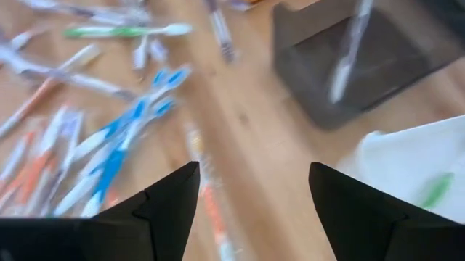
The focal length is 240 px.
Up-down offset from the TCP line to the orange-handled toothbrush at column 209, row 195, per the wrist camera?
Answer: A correction of 10.1 cm down.
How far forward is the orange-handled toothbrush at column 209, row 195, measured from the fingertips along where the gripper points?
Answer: About 12.2 cm, forward only.
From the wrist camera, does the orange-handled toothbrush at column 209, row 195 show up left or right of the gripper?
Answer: My answer: left.
